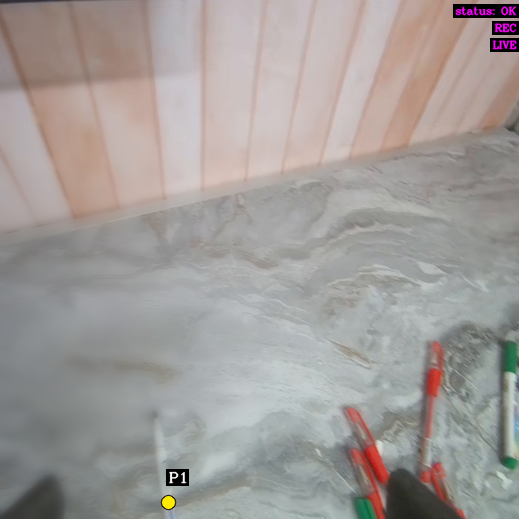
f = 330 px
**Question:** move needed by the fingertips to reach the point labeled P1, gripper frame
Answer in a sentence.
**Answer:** The move is 4.7 centimetres left, 17.7 centimetres down and 11.2 centimetres forward.

